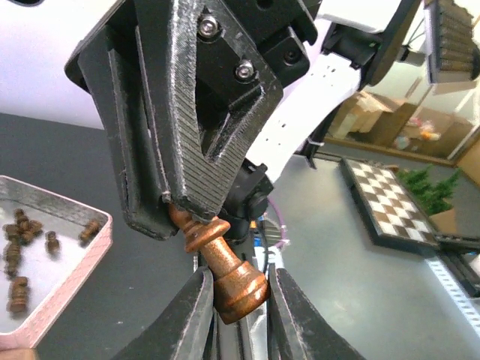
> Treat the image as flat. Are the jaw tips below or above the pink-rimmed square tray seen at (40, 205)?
below
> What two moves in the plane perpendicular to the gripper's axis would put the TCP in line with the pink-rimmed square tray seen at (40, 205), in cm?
29.1 centimeters left / 13.8 centimeters down
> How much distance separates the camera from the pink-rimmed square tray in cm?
41.5 centimeters
